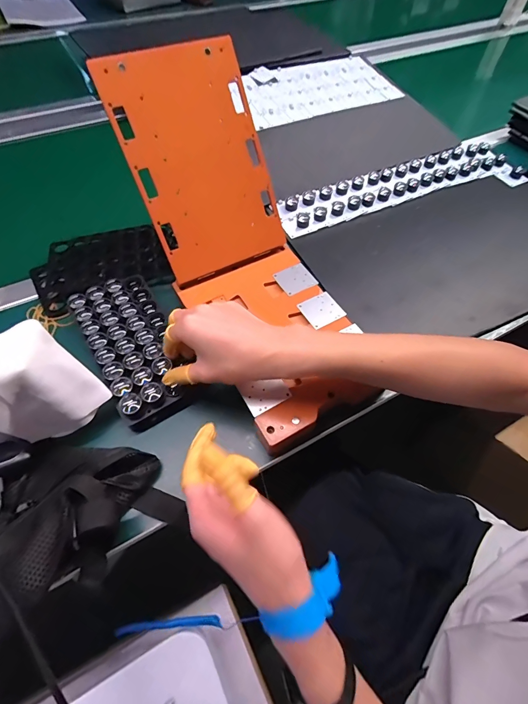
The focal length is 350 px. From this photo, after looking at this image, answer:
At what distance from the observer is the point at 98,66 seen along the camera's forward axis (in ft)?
1.146

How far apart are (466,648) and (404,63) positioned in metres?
1.325

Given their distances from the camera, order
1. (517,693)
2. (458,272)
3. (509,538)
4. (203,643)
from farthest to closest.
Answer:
(458,272) > (509,538) > (203,643) > (517,693)

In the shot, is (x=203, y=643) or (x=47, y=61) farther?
(x=47, y=61)

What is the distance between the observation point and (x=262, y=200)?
45.2cm

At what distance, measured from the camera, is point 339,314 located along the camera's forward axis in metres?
0.430

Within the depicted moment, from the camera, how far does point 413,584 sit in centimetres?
41.1

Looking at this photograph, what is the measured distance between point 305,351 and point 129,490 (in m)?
0.214

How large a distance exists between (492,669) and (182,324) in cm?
41.5

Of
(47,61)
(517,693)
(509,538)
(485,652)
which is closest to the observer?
(517,693)

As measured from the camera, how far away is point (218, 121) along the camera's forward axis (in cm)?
41.0

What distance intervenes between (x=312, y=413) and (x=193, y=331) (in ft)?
0.489

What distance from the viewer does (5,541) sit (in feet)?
1.032

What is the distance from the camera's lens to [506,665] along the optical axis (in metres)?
0.298

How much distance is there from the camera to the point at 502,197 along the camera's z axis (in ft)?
2.006

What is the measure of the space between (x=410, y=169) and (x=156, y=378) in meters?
0.592

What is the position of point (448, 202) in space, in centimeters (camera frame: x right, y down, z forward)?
(32.0, -25.9, 59.8)

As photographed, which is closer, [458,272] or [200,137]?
[200,137]

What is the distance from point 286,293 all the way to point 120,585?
501 millimetres

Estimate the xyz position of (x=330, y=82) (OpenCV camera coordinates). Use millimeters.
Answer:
(141, -570, 737)

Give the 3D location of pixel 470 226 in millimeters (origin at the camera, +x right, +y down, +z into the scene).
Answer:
(346, -209, 577)

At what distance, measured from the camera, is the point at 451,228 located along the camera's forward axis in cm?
57.5

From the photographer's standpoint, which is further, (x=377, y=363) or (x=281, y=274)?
(x=281, y=274)
